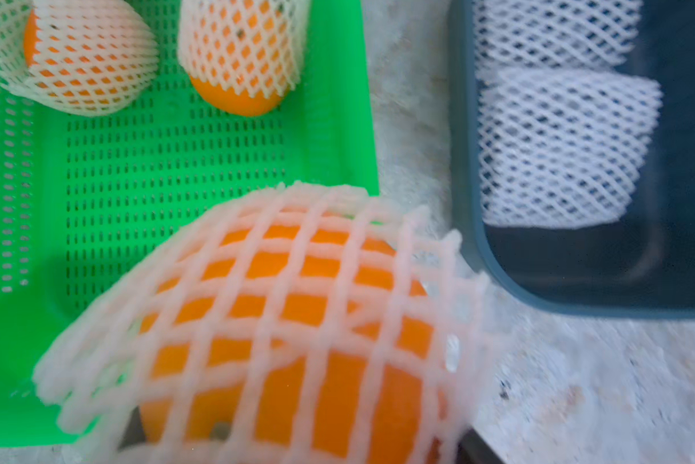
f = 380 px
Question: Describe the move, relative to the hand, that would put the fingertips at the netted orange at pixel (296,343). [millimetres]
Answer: 0 mm to the left, then 32 mm up, then 10 mm back

